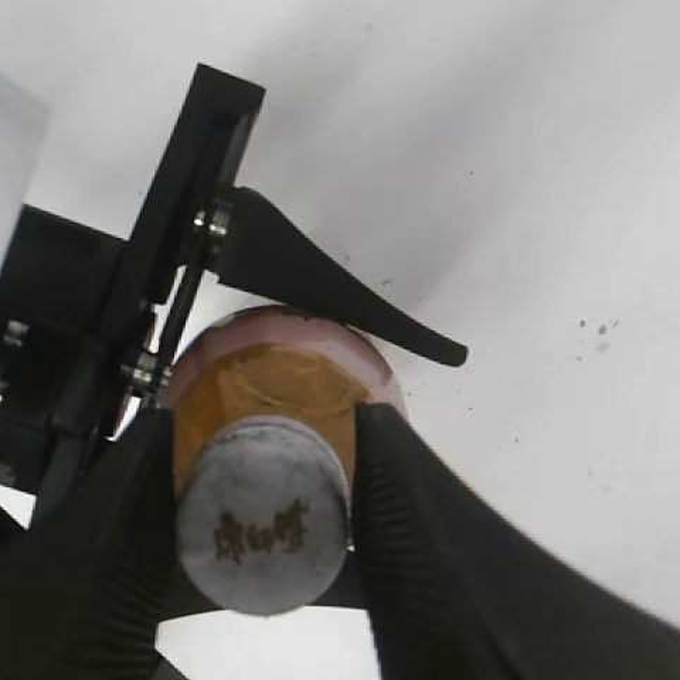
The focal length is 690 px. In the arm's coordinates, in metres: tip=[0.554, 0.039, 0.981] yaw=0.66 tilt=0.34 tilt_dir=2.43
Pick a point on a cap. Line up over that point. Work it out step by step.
Cap: pixel (262, 531)
Where the gripper would land: (267, 459)
Gap right in the image ~ -0.001 m
Gap up in the image ~ -0.007 m
Image right, in the arm's axes = (cos(yaw), sin(yaw)) = (cos(0.66), sin(0.66)) = (0.790, 0.613)
Image up, in the arm's axes = (-sin(yaw), cos(yaw)) = (-0.613, 0.790)
Move = gap right * image right + gap up * image up = -0.001 * (0.790, 0.613) + (-0.007) * (-0.613, 0.790) = (0.004, -0.006) m
Target = tip + move = (0.554, 0.039) + (0.004, -0.006) = (0.558, 0.033) m
Length of the move = sqrt(0.004**2 + (-0.006)**2) = 0.007 m
Lined up to begin with (within 0.02 m)? 0.007 < 0.02, so yes
